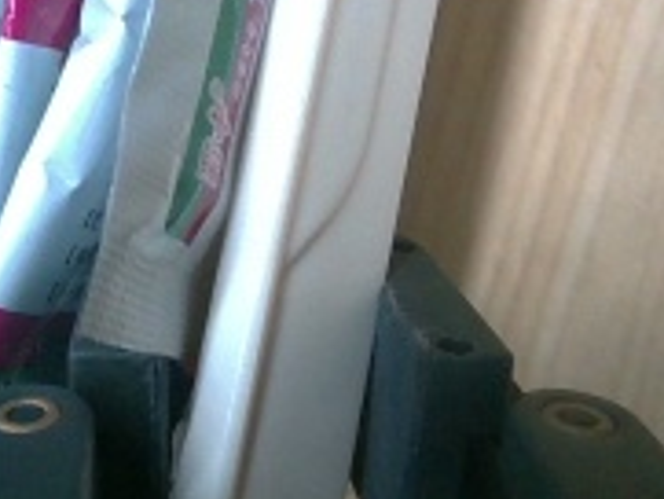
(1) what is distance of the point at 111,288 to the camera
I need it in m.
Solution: 0.080 metres.
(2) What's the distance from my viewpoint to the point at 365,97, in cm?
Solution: 8.6 centimetres.
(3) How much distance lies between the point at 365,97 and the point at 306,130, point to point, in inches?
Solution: 0.3 inches.
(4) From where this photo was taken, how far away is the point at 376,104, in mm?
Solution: 87 millimetres.
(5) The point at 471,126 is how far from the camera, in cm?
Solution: 13.9 centimetres.
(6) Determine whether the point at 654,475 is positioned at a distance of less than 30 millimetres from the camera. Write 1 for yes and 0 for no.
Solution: 0
